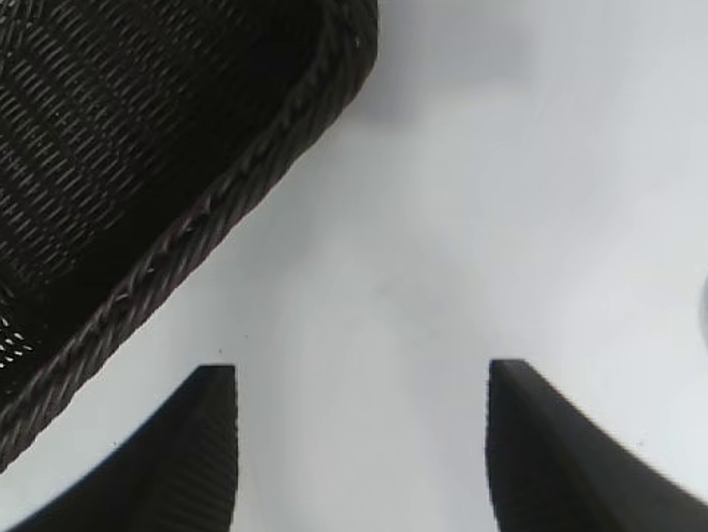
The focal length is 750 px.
The surface at column 381, row 347 — depth? (in inches) A rough figure will do. Answer in JSON.
=> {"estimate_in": 13}
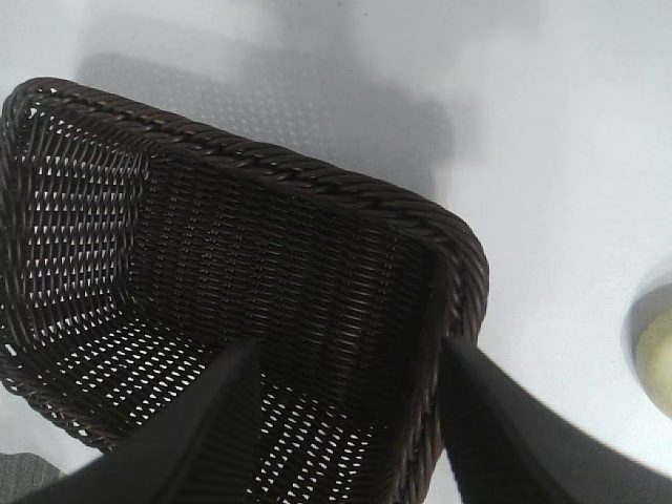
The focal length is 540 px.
The surface at column 260, row 301 — depth? (in inches) A rough figure will do. Answer in JSON.
=> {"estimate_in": 14}
